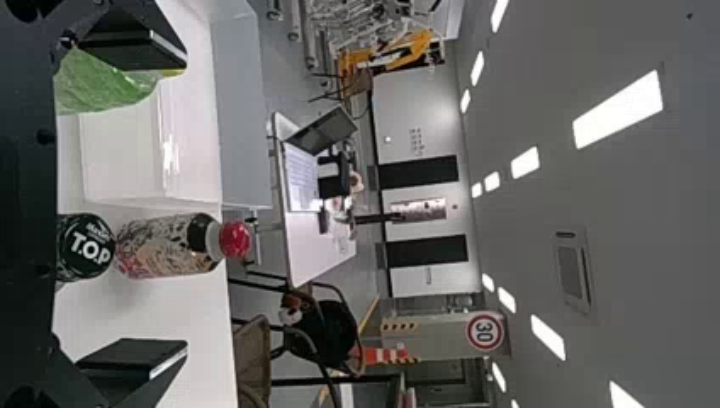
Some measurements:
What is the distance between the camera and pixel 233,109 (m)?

Pixel 233,109 sits about 0.61 m away.

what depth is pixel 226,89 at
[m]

About 0.61 m from the camera.

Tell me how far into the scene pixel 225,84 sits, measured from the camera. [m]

Roughly 0.61 m.

